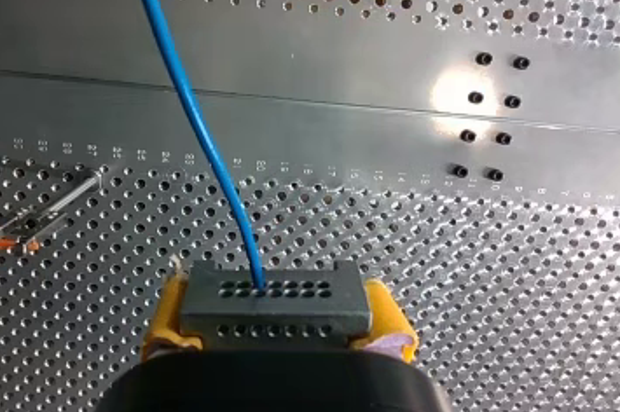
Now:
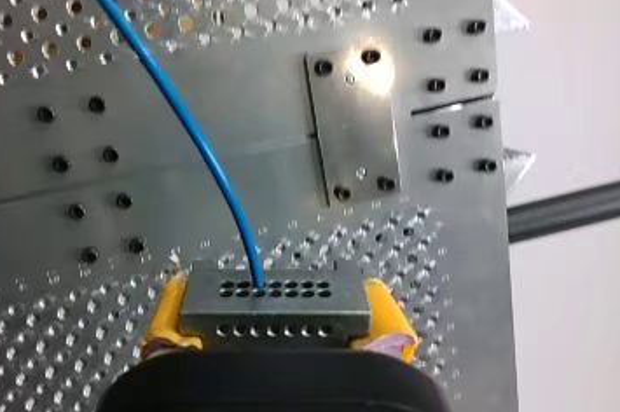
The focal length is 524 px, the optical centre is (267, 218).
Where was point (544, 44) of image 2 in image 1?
out of view
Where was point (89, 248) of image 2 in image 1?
[462, 167]
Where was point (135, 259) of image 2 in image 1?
[488, 185]
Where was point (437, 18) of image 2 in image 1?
out of view
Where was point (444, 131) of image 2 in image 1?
out of view
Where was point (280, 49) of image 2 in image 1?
out of view
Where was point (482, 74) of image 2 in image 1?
out of view
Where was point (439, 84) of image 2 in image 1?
out of view
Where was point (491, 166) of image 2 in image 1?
out of view
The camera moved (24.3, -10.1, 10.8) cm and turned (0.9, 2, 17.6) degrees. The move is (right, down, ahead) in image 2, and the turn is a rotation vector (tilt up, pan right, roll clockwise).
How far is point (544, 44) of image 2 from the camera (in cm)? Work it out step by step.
Same point in image 1: out of view, so can't triangulate
Depth by eye ≈ 37.1 cm
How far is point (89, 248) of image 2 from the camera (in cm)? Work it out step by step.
Same point in image 1: (462, 167)
Lens distortion: small
Corrected for the turn = (462, 167) rotated by (-0.9, -2, -17.6) degrees = (418, 123)
Parallax in x = 418 - 89 = 329 px
Pixels from centre = 418 - 267 = 151 px
Depth = (focal length · move right - pixels from centre · move ahead) / parallax = (524 · 24.3 - 151 · 10.8) / 329 = (12733.2 - 1630.8) / 329 = 11102.4 / 329 = 33.7 cm
